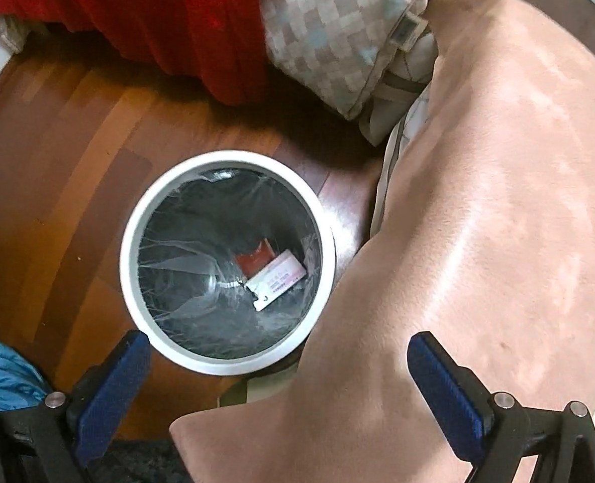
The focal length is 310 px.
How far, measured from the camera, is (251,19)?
1.207ft

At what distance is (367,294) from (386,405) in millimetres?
76

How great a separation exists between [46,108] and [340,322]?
1.12 m

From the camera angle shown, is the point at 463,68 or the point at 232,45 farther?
the point at 232,45

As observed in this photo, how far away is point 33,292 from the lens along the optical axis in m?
0.61

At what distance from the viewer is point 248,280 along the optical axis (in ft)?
1.81

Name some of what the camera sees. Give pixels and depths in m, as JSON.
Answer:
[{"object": "bin", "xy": [226, 263], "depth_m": 0.575}, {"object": "pink blanket", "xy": [482, 205], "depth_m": 0.153}, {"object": "carton", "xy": [279, 281], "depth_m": 0.535}, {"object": "red packet", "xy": [254, 259], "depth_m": 0.564}]

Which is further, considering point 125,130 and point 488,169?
point 125,130

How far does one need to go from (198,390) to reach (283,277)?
29.7 cm

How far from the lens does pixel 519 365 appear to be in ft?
0.45

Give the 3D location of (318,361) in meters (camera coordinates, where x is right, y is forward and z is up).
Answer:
(0.015, 0.208, -0.085)

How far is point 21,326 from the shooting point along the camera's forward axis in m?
0.59

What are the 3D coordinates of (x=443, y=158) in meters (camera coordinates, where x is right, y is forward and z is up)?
(0.098, 0.186, 0.055)

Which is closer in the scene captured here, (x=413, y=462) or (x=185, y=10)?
(x=413, y=462)

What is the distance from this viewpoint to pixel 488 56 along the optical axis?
0.18 m

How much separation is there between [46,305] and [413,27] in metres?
0.94

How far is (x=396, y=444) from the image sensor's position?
0.431 feet

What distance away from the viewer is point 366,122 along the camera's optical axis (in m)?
0.57
